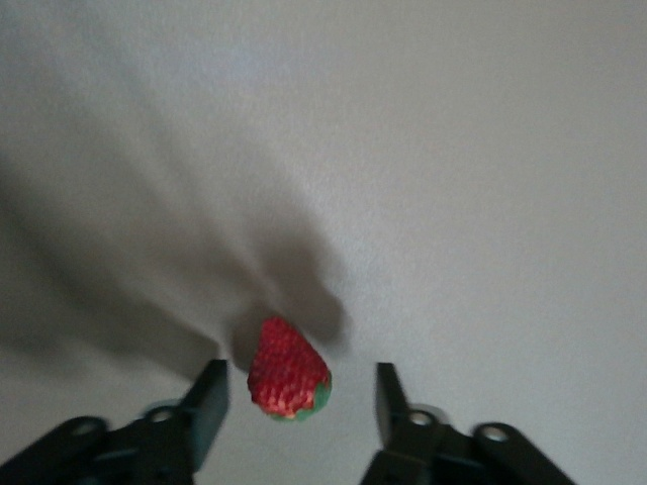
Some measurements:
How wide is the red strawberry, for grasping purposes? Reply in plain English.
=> About 0.027 m across.
